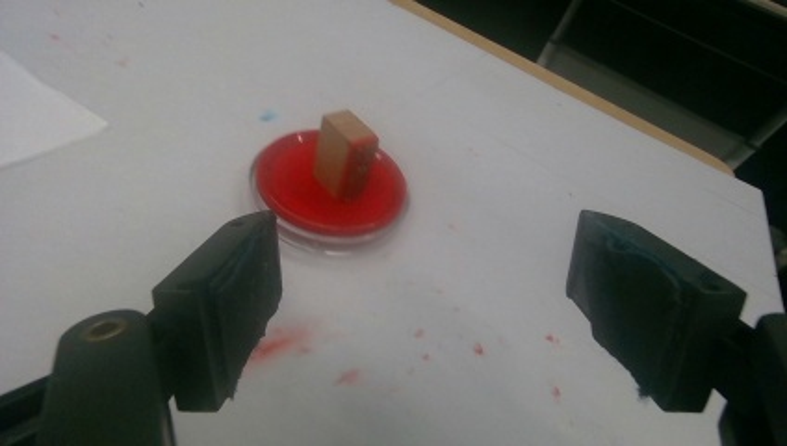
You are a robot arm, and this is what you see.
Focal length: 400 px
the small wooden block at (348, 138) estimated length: 4 cm
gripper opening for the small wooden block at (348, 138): 3 cm
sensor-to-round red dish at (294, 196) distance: 19 cm
